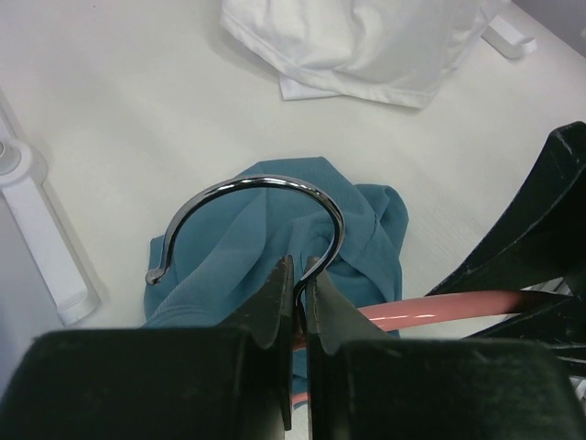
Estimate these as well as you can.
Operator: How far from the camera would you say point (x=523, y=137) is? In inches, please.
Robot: Looks like 18.2 inches.
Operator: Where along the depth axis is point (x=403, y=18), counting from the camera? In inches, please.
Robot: 15.2 inches, roughly.
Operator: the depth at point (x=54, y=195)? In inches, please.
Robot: It's roughly 14.9 inches from the lens.
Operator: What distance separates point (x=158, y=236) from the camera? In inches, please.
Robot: It's 14.7 inches away.
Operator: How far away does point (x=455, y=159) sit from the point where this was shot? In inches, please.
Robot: I'd estimate 17.3 inches.
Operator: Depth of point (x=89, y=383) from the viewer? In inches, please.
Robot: About 1.2 inches.
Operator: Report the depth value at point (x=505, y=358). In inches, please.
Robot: 1.3 inches, roughly.
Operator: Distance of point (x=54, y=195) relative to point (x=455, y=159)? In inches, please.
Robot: About 18.2 inches, straight-line.
